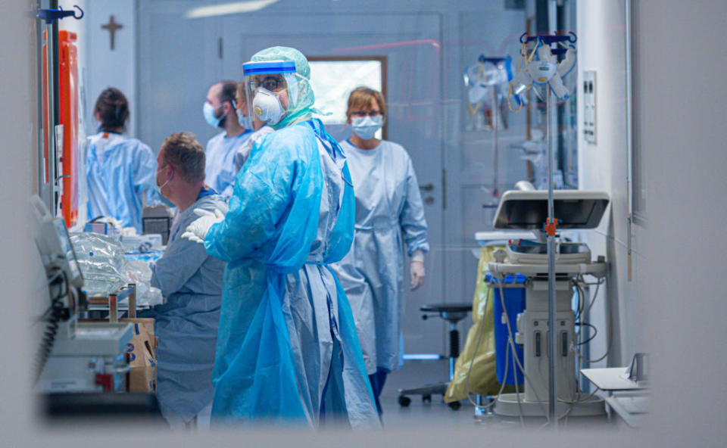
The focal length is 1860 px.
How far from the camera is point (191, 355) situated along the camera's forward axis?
22.0 ft

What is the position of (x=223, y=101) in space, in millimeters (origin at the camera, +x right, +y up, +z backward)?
(-746, 654, -9891)

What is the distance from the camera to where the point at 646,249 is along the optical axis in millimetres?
3965

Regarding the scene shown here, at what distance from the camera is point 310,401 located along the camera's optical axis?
5453 mm

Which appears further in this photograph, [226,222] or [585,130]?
[585,130]

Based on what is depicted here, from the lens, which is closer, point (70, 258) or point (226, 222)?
point (70, 258)

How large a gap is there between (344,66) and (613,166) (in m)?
3.97

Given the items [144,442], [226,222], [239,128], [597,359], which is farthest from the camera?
[239,128]

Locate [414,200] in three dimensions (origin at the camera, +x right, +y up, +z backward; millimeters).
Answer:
(241, 109, -8797)

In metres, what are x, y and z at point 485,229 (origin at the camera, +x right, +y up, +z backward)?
(0.74, -0.03, -11.34)

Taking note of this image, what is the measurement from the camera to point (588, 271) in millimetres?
7340

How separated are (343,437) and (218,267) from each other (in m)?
3.11

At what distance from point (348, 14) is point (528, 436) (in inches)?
310

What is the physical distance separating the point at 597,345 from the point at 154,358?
2.92m

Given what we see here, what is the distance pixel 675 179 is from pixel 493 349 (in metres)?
5.11

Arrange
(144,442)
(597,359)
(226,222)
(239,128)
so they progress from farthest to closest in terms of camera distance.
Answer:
1. (239,128)
2. (597,359)
3. (226,222)
4. (144,442)

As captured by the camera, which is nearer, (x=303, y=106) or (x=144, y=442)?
(x=144, y=442)

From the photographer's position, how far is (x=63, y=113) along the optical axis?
8.41m

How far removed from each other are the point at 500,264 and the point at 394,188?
138cm

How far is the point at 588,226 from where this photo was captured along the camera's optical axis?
745 centimetres

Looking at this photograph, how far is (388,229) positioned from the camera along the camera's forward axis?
8.54m

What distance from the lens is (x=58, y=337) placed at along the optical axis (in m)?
3.92

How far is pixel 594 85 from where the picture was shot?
8.34 meters
